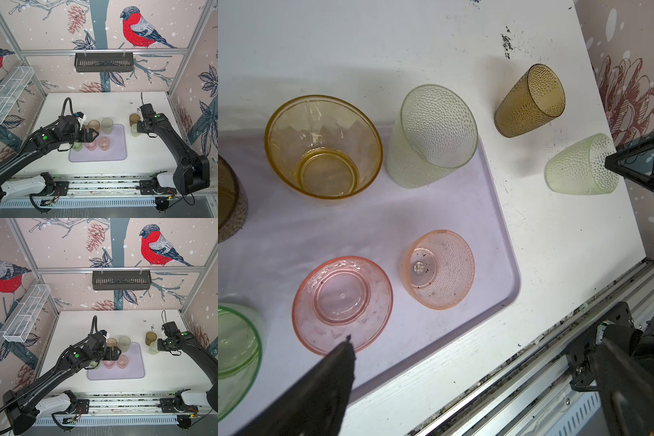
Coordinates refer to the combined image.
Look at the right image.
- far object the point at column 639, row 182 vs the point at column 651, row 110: point at column 651, row 110
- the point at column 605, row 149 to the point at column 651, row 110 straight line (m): 0.39
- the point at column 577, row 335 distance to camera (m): 0.40
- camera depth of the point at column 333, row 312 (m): 0.28
